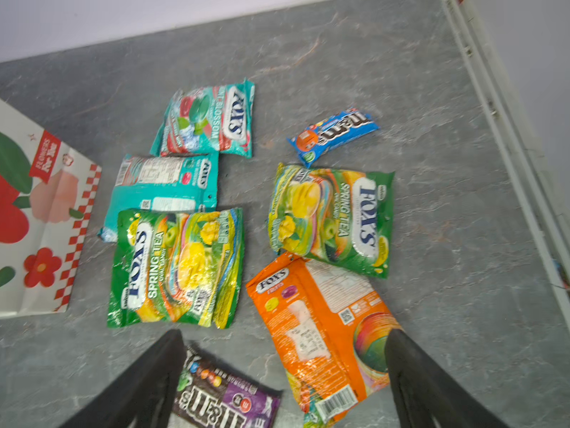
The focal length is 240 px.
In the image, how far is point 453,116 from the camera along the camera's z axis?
33.5 centimetres

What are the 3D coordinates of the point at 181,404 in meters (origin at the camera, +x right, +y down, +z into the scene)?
(-0.109, 0.186, 0.256)

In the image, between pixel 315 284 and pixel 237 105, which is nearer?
pixel 315 284

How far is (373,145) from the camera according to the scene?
339mm

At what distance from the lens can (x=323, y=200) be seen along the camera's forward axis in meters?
0.280

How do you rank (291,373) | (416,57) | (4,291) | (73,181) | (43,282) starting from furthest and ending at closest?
(416,57)
(73,181)
(43,282)
(4,291)
(291,373)

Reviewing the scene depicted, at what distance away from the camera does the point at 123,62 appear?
1.605 ft

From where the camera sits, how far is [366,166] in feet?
1.080

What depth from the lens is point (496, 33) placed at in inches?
15.63

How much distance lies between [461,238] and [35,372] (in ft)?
1.797

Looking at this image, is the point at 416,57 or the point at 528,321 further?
the point at 416,57

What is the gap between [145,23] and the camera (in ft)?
1.696

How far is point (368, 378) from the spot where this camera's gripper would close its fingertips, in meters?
0.172

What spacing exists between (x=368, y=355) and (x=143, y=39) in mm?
674

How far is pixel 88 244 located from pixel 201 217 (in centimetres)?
20.2

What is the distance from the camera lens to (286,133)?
1.204 feet

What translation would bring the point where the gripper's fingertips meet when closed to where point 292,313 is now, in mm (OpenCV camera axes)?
(9, 49, 157)

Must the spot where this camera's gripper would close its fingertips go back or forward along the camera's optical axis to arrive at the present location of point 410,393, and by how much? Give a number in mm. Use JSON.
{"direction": "back", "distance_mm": 17}

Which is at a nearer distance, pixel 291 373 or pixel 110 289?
pixel 291 373

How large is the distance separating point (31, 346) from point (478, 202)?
597 mm

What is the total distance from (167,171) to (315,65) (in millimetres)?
293

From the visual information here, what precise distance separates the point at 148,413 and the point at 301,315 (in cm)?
18.3

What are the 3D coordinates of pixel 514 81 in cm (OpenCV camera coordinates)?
(36.2, -19.6, 37.2)

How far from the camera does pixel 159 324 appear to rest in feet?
0.993

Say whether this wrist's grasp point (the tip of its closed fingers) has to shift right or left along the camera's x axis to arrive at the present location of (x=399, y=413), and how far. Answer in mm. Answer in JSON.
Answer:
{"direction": "right", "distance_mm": 42}

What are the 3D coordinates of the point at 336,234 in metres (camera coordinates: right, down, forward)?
(0.056, 0.020, 0.262)

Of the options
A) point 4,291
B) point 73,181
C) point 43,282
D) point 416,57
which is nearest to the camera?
point 4,291
